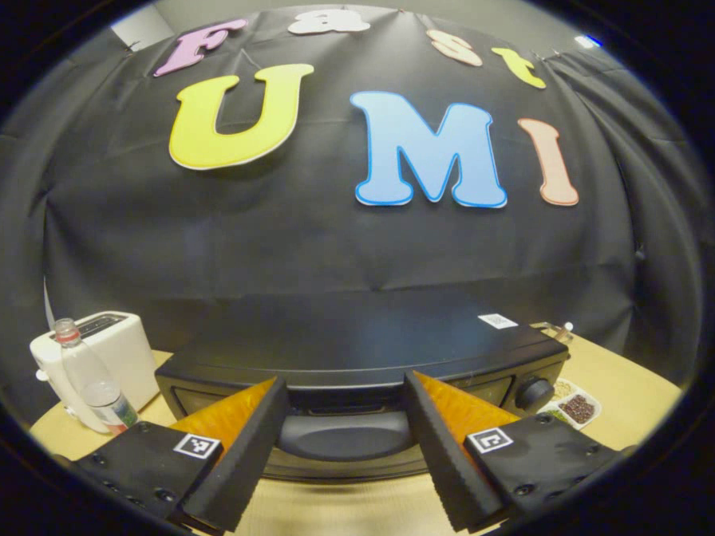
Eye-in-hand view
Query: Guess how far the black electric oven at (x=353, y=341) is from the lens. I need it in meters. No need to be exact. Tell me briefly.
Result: That's 0.21 m.
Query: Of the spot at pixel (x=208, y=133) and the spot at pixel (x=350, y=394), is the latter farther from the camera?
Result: no
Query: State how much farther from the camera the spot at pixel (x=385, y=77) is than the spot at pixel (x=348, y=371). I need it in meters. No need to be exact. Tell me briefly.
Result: Depth difference is 0.28 m.
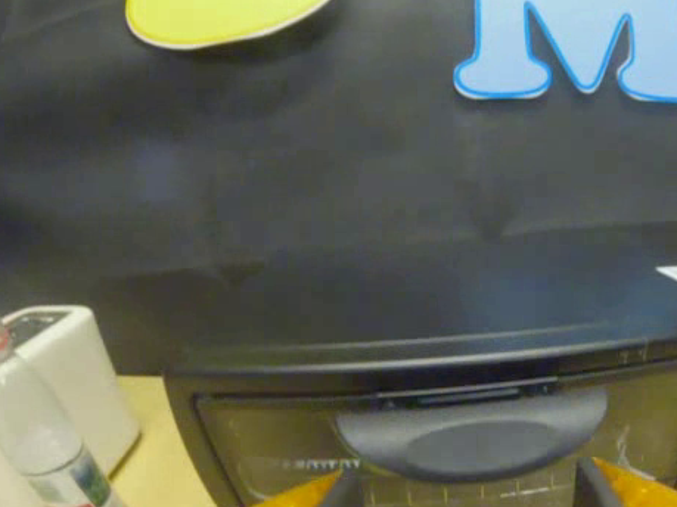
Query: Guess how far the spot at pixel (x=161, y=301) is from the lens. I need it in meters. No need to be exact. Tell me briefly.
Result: That's 0.61 m.
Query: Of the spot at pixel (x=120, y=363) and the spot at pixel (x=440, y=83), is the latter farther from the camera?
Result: no
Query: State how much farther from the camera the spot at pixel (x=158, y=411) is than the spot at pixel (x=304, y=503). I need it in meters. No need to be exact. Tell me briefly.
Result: Depth difference is 0.36 m.
